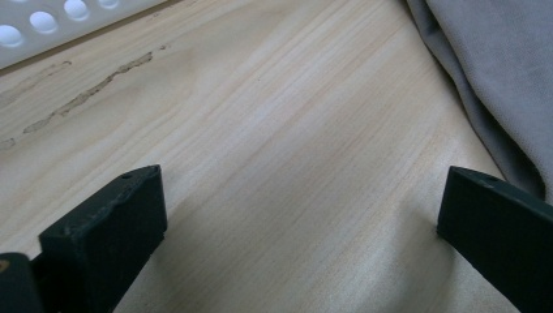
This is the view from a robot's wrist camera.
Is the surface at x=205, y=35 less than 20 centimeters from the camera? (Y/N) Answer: Y.
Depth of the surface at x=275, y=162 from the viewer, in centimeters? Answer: Estimated at 11.1 centimeters.
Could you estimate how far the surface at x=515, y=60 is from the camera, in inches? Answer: Its depth is about 4.7 inches.
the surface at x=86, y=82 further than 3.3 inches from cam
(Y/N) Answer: Y.
